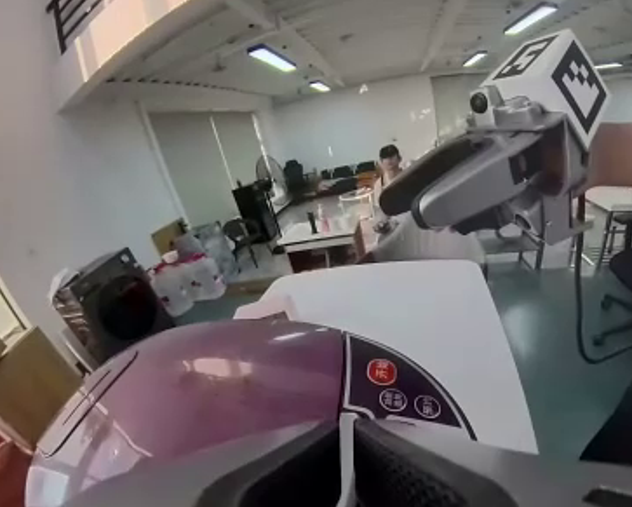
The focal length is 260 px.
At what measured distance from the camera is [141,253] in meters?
2.94

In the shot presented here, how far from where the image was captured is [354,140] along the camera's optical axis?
5.77 metres

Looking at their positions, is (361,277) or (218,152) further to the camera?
(218,152)

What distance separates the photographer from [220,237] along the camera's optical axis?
11.965 ft

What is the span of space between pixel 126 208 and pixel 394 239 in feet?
10.22

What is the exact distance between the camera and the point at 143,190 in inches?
120.81

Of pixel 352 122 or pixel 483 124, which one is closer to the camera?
pixel 483 124

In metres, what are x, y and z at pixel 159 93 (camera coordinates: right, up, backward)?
(-2.282, 2.367, -3.355)

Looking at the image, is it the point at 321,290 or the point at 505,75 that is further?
the point at 321,290

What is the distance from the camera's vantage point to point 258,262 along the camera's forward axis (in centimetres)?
408.5

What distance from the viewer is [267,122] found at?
5.84 m

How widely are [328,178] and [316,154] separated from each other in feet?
2.14

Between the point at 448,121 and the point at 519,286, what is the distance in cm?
498.7

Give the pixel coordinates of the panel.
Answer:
[396,385]

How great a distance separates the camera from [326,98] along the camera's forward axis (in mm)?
5492

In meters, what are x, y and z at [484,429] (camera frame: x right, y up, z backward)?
(0.220, -0.227, -0.254)

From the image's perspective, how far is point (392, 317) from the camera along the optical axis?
0.52 metres

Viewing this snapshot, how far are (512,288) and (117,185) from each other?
412.2cm
